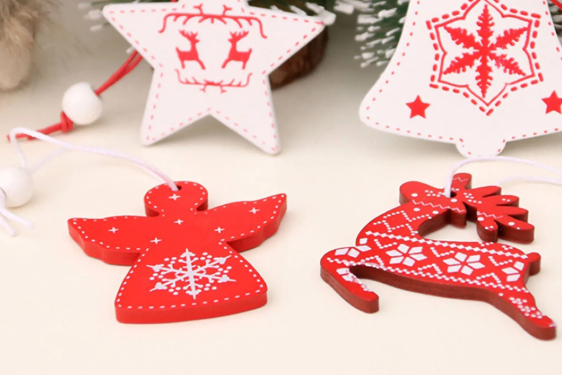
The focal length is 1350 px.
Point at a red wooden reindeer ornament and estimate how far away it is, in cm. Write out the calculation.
Position in the image: (444, 258)
Edges: (327, 252), (539, 260)
Apparent size = sqrt((539 - 327)^2 + (260 - 252)^2) = 212 px
Real size ≈ 4.4 cm
Distance from the camera = focal length * real size / apparent size = 1350 * 4.4 / 212 = 28.0 cm
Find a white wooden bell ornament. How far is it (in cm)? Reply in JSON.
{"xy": [485, 47], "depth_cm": 31.9}
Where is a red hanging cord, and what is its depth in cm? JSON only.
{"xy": [554, 0], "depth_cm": 31.8}
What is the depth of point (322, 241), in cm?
29.2
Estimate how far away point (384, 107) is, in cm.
32.0
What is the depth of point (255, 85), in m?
0.324
